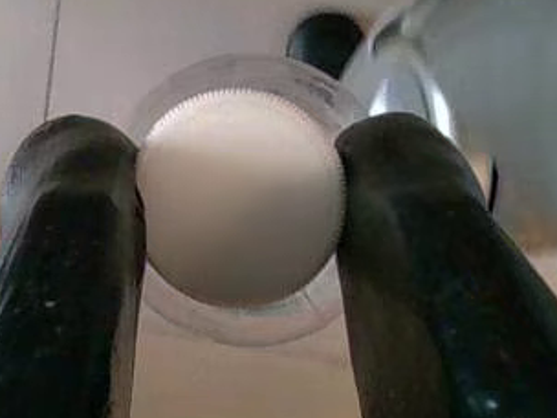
<question>Out of the spot at (x=310, y=17) and the spot at (x=147, y=206), which is closer in?</question>
<answer>spot at (x=147, y=206)</answer>
<question>Can you tell how far the spot at (x=440, y=219) is from the camera? (in millimetres) Just the number.</question>
<answer>75</answer>
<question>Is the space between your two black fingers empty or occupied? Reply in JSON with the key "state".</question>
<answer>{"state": "occupied"}</answer>
<question>What's the camera depth reading for the ridged white cap seen at (x=237, y=195)? (in millimetres) Just the number.</question>
<answer>92</answer>
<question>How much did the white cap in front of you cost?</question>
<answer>I can't tell what the cap cost from a photo.</answer>
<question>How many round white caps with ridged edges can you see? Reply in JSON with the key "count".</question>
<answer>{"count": 1}</answer>
